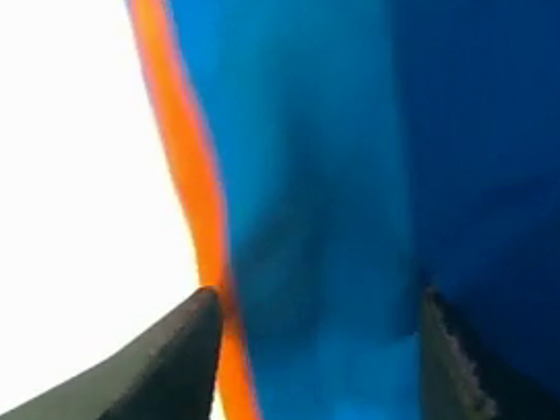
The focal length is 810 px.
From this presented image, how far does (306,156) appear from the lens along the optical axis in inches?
5.34

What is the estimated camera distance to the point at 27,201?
0.161 metres

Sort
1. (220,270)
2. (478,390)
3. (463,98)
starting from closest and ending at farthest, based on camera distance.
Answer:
(478,390) → (463,98) → (220,270)

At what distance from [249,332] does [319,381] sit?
0.017 metres

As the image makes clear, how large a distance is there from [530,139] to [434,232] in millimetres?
23

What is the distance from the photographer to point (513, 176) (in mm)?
128

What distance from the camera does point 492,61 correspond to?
0.396 ft

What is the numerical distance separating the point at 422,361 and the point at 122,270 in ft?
0.207

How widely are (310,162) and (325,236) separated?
15mm

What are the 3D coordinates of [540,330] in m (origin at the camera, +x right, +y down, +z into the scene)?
(0.047, 0.022, 0.141)

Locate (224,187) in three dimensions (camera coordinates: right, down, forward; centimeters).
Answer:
(-1.0, -0.4, 14.6)

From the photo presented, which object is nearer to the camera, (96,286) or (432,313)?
(432,313)

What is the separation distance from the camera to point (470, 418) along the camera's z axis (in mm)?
86

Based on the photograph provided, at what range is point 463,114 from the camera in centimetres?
12.6

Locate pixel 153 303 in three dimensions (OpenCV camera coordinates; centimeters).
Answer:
(-2.5, 1.9, 16.6)

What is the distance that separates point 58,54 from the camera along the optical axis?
0.144 m

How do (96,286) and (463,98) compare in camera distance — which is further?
(96,286)

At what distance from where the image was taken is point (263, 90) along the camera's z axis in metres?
0.133

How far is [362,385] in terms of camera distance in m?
0.157

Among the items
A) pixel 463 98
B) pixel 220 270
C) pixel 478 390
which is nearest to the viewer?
pixel 478 390

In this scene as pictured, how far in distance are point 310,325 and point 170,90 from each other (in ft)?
0.168

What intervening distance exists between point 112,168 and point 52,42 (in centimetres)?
2.5
